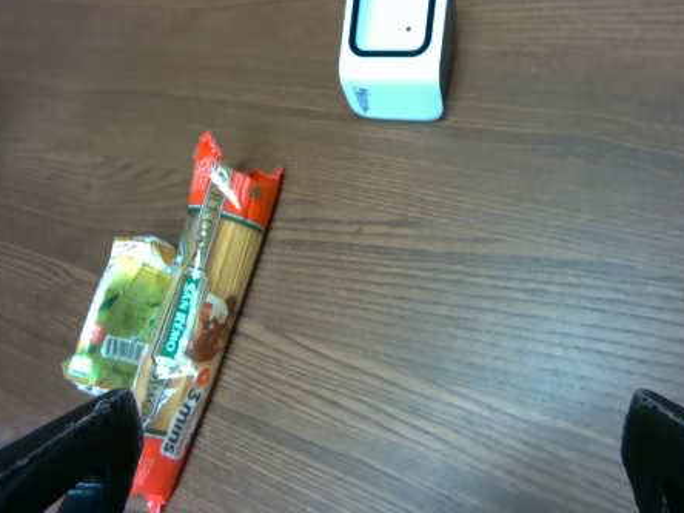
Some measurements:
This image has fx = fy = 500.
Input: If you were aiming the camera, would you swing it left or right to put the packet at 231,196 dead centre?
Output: Left.
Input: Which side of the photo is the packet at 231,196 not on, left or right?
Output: Right.
